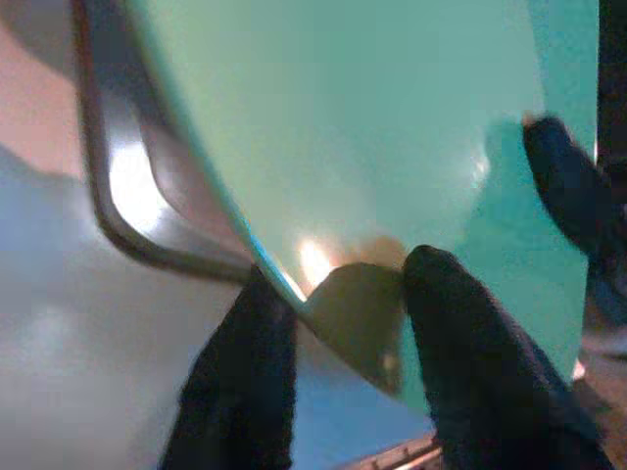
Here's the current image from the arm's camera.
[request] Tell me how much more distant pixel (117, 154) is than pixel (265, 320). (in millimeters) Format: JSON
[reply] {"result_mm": 92}
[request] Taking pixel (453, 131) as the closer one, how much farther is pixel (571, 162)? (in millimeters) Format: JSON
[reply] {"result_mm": 25}
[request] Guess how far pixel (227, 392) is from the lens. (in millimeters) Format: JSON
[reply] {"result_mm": 61}
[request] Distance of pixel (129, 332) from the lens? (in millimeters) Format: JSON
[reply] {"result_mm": 139}
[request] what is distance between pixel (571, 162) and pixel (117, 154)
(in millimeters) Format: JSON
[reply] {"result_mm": 185}
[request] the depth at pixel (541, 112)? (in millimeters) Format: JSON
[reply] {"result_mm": 179}
